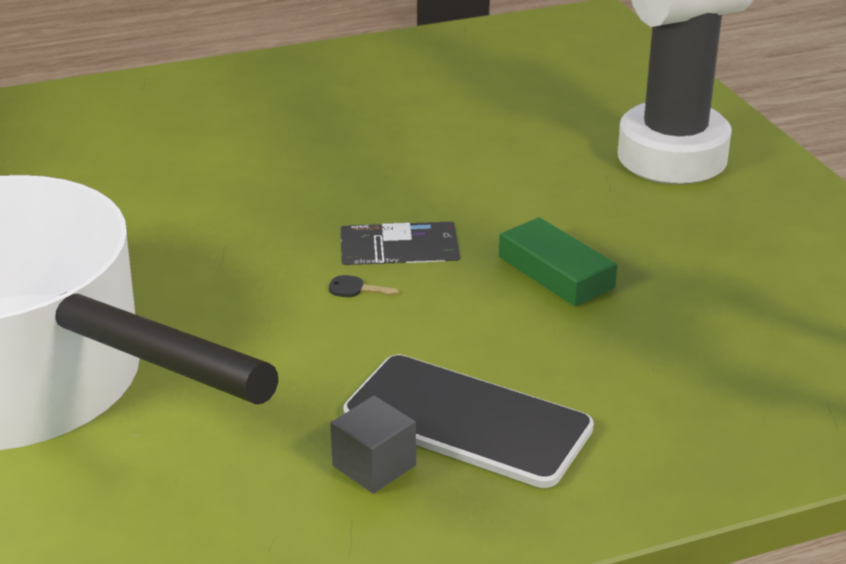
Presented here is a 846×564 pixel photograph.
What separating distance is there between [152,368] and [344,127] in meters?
0.356

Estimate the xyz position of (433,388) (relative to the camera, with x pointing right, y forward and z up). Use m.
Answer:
(0.006, 0.872, -0.066)

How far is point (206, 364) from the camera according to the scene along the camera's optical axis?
71.4 centimetres

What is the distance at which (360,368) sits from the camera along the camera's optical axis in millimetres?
902

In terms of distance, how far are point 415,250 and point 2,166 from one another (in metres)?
0.360

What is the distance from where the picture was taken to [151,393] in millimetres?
882

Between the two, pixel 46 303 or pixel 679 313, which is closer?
pixel 46 303

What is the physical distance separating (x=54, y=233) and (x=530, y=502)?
376 millimetres

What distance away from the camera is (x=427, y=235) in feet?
3.403

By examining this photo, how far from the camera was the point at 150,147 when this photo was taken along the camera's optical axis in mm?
1157

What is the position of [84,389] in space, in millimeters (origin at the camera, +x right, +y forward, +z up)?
(-205, 844, -65)

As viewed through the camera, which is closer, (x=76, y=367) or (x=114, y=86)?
(x=76, y=367)

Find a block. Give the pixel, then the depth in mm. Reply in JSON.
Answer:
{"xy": [558, 261], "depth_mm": 968}

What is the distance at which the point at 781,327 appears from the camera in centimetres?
93.9

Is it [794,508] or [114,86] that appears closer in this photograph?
[794,508]

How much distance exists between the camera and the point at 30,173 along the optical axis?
112.1 cm

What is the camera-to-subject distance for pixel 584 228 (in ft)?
3.433

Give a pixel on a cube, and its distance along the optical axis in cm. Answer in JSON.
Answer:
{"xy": [374, 443], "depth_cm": 78.6}

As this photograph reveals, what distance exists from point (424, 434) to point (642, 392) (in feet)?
0.482
